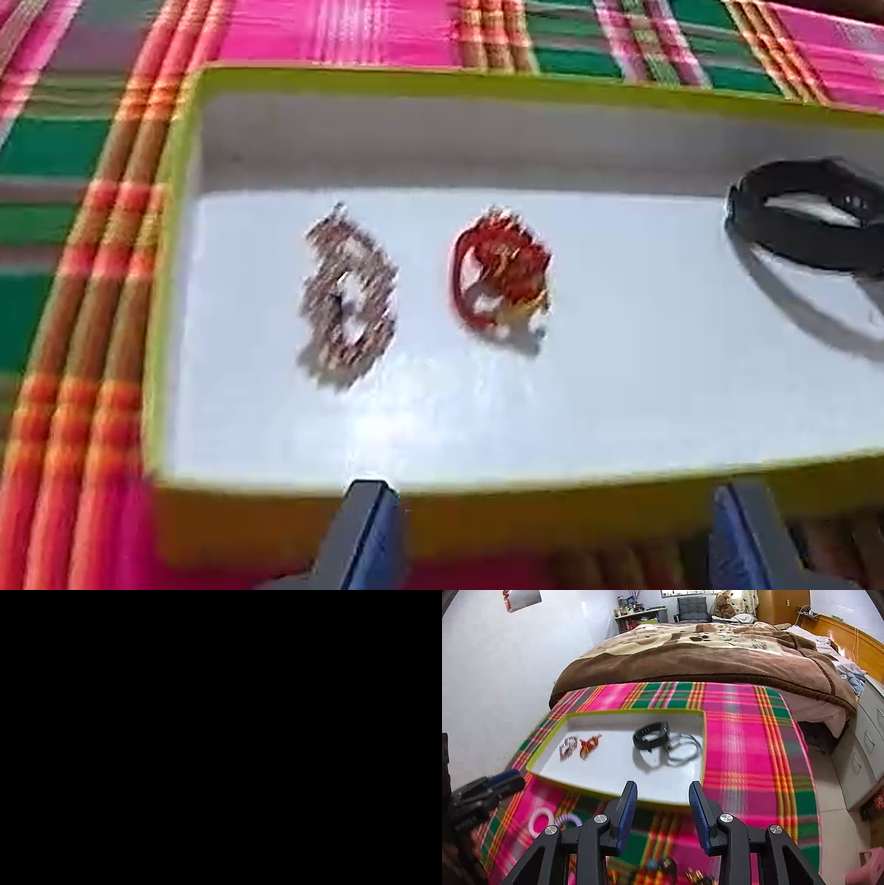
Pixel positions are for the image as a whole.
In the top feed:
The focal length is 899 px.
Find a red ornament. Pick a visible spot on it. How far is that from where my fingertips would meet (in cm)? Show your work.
Where the fingertips would meet: at (562, 503), depth ≈ 13.1 cm
Red ornament: at (499, 272), depth ≈ 25.1 cm
Ahead = object depth - fingertip depth = 25.1 - 13.1 = 12.0 cm
Right of the fingertips ≈ -1.8 cm
Down from the fingertips ≈ -3.4 cm
Distance = sqrt(ahead^2 + right^2 + down^2) = sqrt(12.0^2 + (-1.8)^2 + (-3.4)^2) = 12.6 cm
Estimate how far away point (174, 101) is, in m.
0.289
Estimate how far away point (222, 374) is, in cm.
21.1
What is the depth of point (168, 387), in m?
0.185
